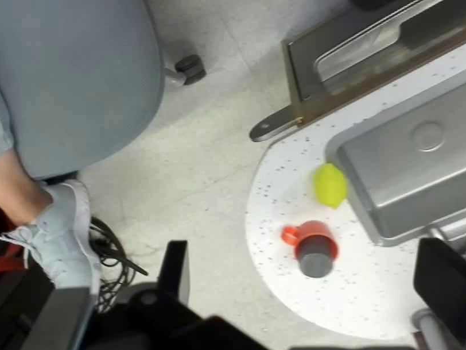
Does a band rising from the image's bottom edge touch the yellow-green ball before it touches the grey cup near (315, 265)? No
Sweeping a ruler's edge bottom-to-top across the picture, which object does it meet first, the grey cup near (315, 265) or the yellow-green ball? The grey cup
